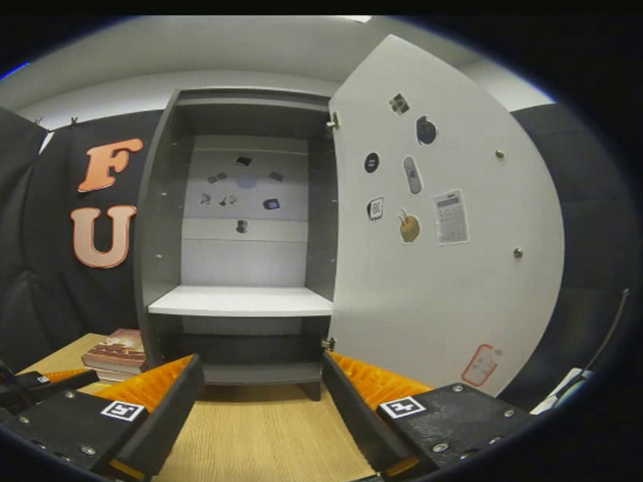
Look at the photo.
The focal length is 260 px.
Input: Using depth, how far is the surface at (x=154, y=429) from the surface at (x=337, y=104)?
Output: around 65.3 centimetres
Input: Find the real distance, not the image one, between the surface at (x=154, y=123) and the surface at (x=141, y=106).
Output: around 30.4 centimetres
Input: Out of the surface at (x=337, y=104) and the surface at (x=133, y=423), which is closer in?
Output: the surface at (x=133, y=423)
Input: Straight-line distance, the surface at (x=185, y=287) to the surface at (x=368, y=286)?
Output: around 53.2 centimetres
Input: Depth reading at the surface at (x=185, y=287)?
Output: around 62.9 centimetres
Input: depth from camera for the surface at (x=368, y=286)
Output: around 37.2 centimetres
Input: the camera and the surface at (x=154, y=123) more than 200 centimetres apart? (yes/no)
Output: no
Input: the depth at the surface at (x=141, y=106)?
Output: around 92.1 centimetres
